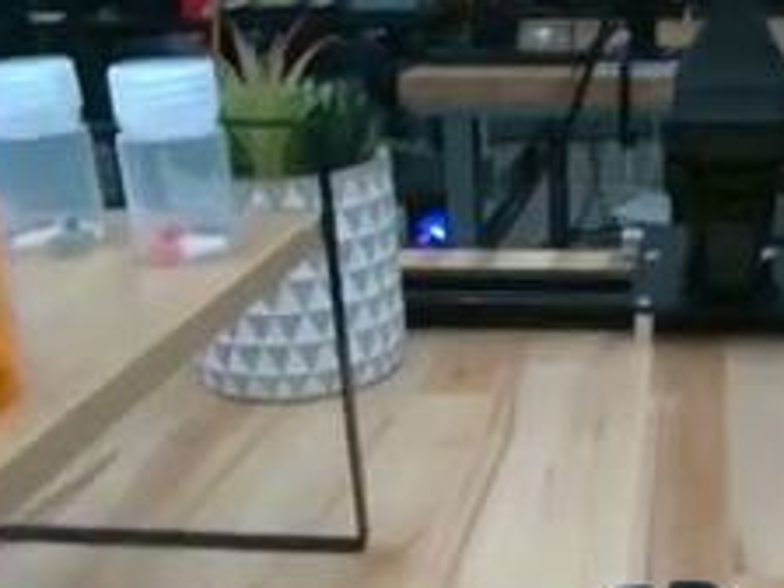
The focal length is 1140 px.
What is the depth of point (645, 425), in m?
0.606
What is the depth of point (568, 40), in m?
2.087
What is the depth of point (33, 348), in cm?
29.9
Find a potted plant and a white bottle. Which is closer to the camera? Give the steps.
Potted plant: at (299, 117), depth ~ 60.4 cm
White bottle: at (173, 148), depth ~ 36.3 cm
Comparison: 36.3 < 60.4
Closer: white bottle
